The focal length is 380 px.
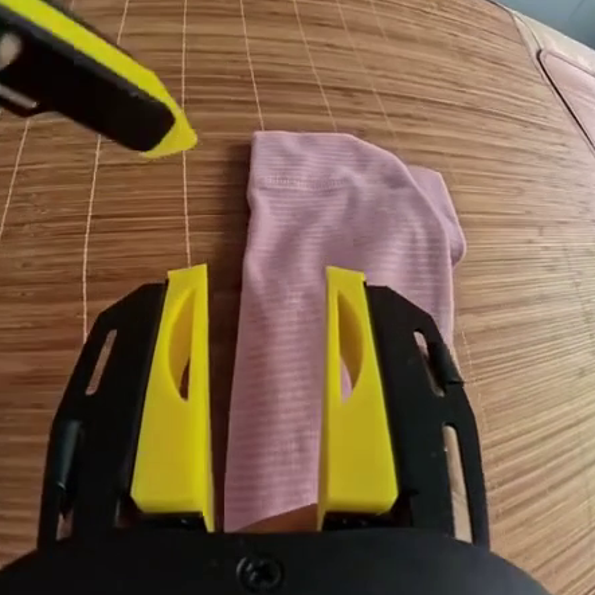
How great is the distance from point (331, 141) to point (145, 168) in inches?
7.39

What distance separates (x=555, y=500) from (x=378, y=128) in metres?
0.463

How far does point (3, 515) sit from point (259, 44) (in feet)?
1.864

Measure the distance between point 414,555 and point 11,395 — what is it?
29.9 centimetres

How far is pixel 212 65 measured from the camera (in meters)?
0.394

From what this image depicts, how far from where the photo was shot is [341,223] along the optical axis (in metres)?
0.338

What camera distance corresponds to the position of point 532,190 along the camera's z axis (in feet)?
1.501

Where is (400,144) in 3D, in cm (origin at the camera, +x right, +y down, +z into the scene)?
(12.5, -18.1, 41.9)

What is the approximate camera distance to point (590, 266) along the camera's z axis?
17.34 inches

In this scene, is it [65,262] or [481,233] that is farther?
[481,233]

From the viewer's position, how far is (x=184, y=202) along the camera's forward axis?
324mm

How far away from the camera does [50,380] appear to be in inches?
9.63

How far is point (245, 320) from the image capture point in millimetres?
288

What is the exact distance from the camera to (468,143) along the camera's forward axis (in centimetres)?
45.5

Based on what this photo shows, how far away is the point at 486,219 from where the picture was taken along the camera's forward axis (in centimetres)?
41.2

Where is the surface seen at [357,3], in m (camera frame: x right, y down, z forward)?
(0.107, -0.482, 0.508)

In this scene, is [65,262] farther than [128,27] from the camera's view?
No

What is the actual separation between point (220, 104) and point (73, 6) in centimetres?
31.0

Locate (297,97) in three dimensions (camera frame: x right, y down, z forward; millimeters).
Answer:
(2, -234, 406)

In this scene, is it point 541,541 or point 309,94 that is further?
point 309,94

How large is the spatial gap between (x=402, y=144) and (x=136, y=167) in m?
0.300
